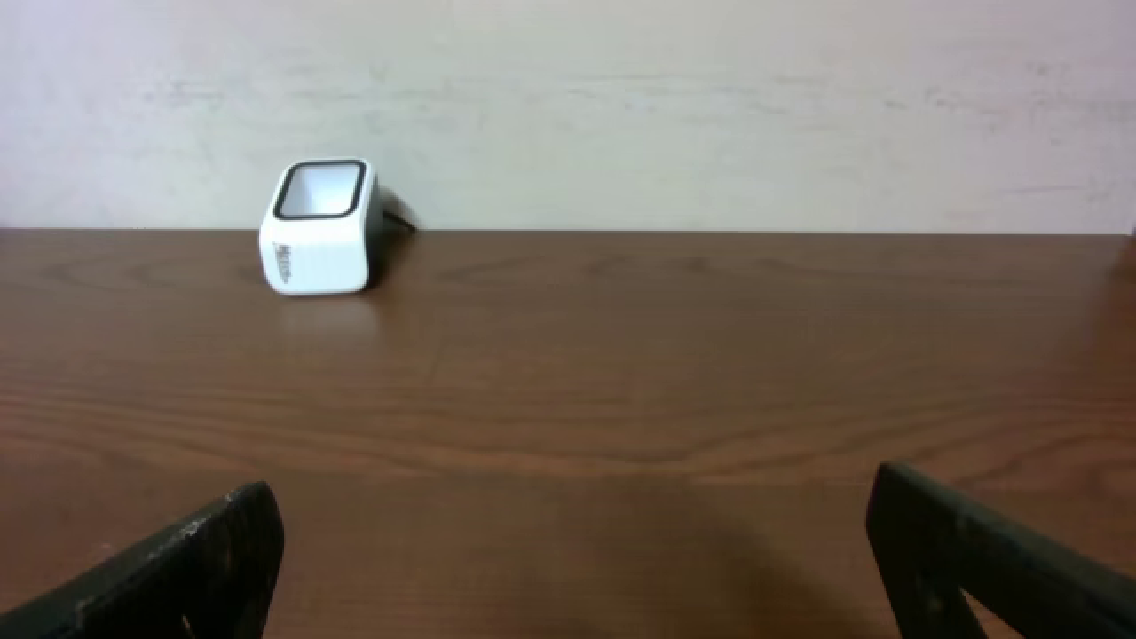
The white barcode scanner near (313, 228) is roughly 8.6 centimetres across.
The distance from the camera to the white barcode scanner near (313, 228) is 46.4 centimetres.
